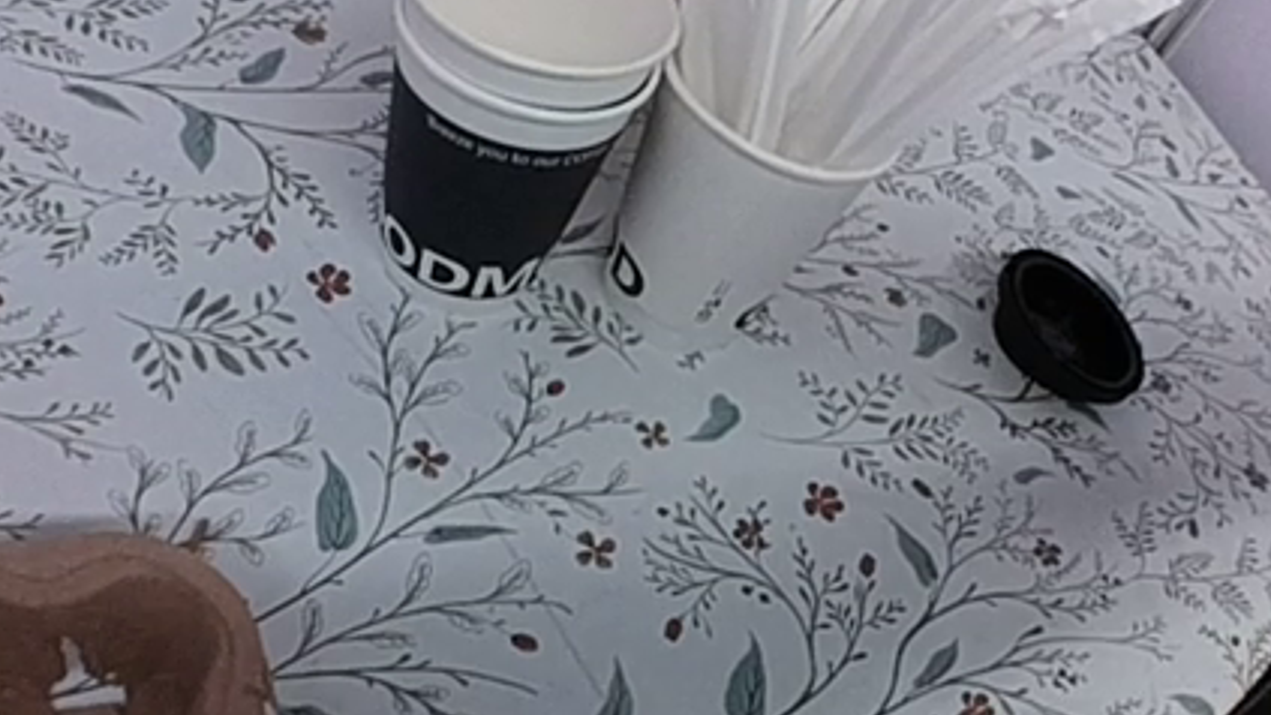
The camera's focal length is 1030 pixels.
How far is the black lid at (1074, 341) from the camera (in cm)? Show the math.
Actual size ≈ 8.6 cm
Endpoints: (1004, 271), (1129, 396)
Size in pixels = √((1129 − 1004)² + (396 − 271)²) = 177 px
Depth = focal length × actual size / size in pixels = 1030 × 8.6 / 177 = 50.0 cm
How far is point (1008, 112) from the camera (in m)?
0.647
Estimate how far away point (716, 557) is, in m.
0.342
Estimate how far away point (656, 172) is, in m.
0.340
